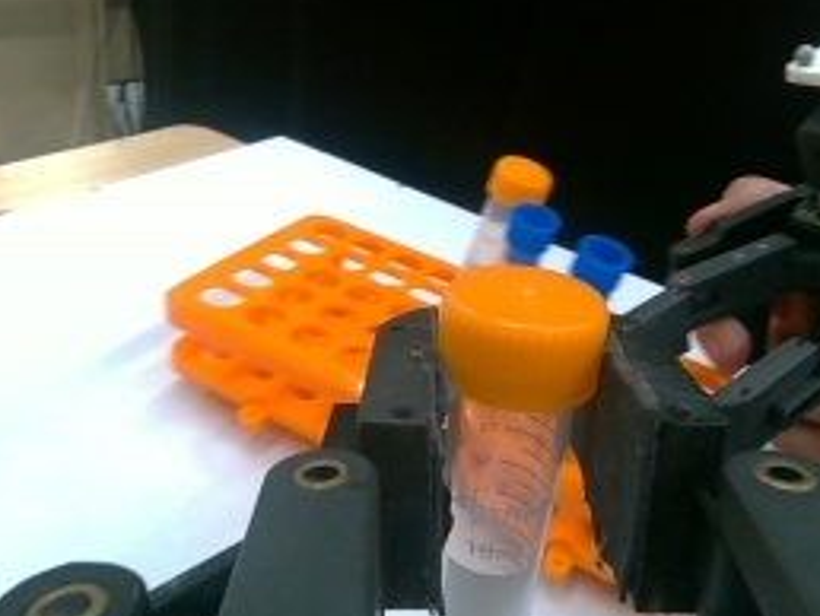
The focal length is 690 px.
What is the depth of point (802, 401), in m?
0.197
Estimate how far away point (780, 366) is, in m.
0.193
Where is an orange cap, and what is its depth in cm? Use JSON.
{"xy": [522, 338], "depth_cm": 9.3}
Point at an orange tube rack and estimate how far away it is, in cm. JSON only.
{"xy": [290, 290], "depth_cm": 31.1}
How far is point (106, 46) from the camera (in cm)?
163.2
